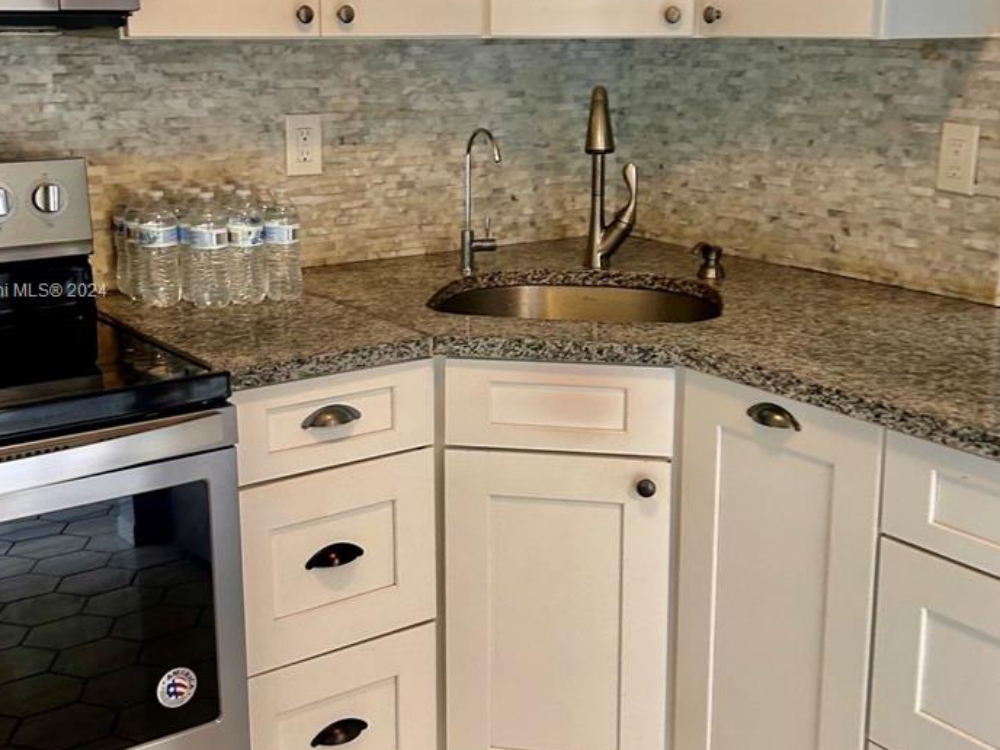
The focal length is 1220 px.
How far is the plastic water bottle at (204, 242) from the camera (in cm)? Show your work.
Endpoints: (202, 191), (207, 307)
True size ≈ 19.7 cm
Apparent size = √((207 - 202)² + (307 - 191)²) = 116 px
Distance from the camera = focal length · true size / apparent size = 1220 · 19.7 / 116 = 207.2 cm
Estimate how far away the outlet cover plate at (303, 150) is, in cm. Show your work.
Endpoints: (302, 115), (304, 177)
True size ≈ 12.2 cm
Apparent size = √((304 - 302)² + (177 - 115)²) = 62 px
Distance from the camera = focal length · true size / apparent size = 1220 · 12.2 / 62 = 240.1 cm
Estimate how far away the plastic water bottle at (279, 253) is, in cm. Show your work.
Endpoints: (278, 195), (284, 300)
True size ≈ 18.4 cm
Apparent size = √((284 - 278)² + (300 - 195)²) = 105 px
Distance from the camera = focal length · true size / apparent size = 1220 · 18.4 / 105 = 213.8 cm
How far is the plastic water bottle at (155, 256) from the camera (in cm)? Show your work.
Endpoints: (152, 190), (152, 307)
True size ≈ 19.8 cm
Apparent size = 307 - 190 = 117 px
Distance from the camera = focal length · true size / apparent size = 1220 · 19.8 / 117 = 206.5 cm
